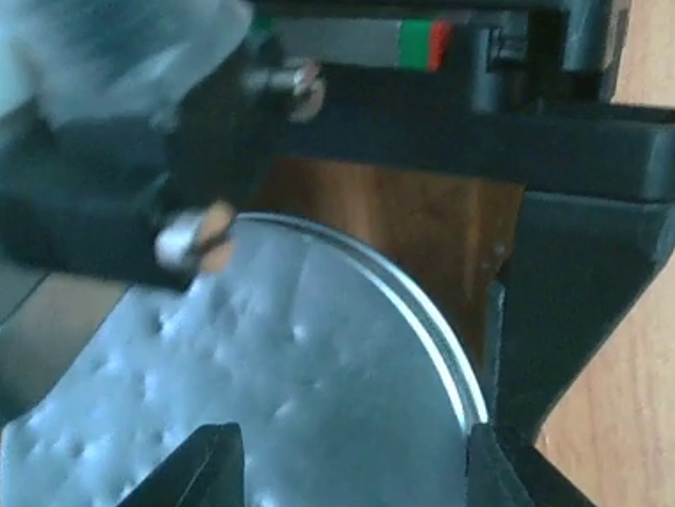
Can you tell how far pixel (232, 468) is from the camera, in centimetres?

About 8.7 cm from the camera.

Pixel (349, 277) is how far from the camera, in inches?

I'd say 4.2 in.

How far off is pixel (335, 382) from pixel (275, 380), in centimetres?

I get 1.0 cm.

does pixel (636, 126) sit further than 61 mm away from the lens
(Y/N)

Y.

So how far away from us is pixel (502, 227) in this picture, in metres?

Pixel (502, 227) sits about 0.165 m away.

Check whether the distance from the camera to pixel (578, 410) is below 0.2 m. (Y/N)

Y.

